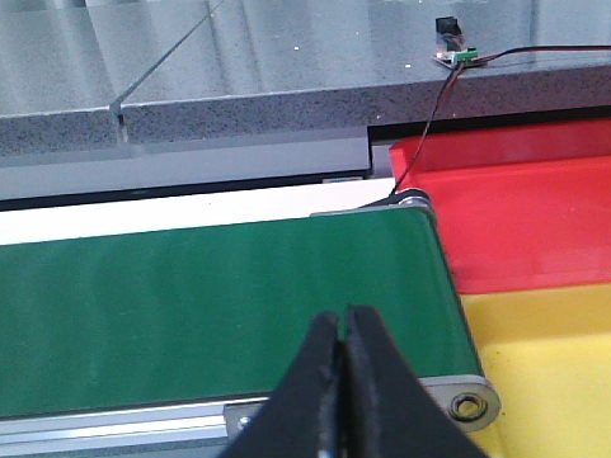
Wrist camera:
Prompt: Estimate depth: point (468, 83). I need it in cm. Reply in plain English.
Response: That's 53.8 cm.

Prompt: Estimate depth: point (147, 161). I need it in cm. Reply in plain English.
Response: That's 60.4 cm.

Prompt: Estimate depth: point (319, 215). I need it in cm. Reply in plain English.
Response: That's 39.8 cm.

Prompt: Estimate depth: point (394, 419). I need it in cm. Reply in plain English.
Response: That's 7.8 cm.

Prompt: Estimate depth: point (365, 291). I need it in cm. Reply in plain English.
Response: That's 32.4 cm.

Prompt: Estimate depth: point (175, 251). I need it in cm. Reply in plain English.
Response: That's 38.1 cm.

Prompt: Need depth of point (305, 208) from the camera. I need it in cm. Reply in plain English.
Response: It's roughly 56.9 cm from the lens.

